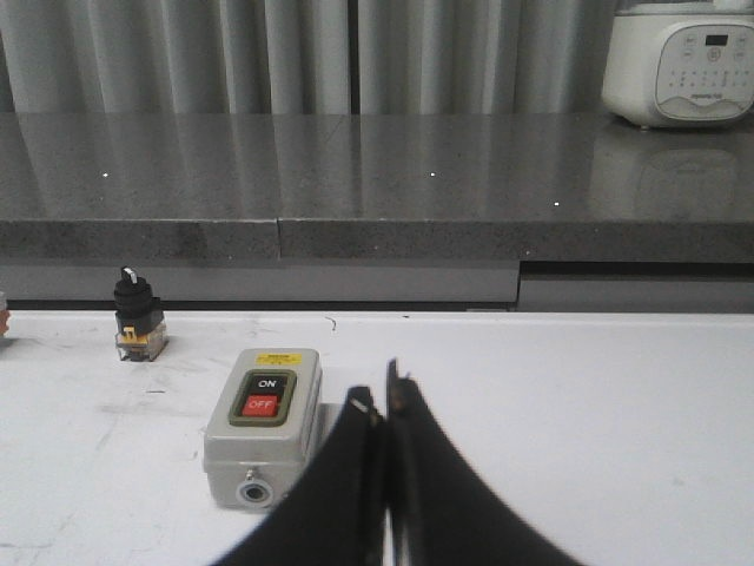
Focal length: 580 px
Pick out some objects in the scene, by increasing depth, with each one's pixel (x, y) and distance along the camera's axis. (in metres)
1. gray switch box: [263, 429], 0.326 m
2. white rice cooker: [676, 64], 0.807 m

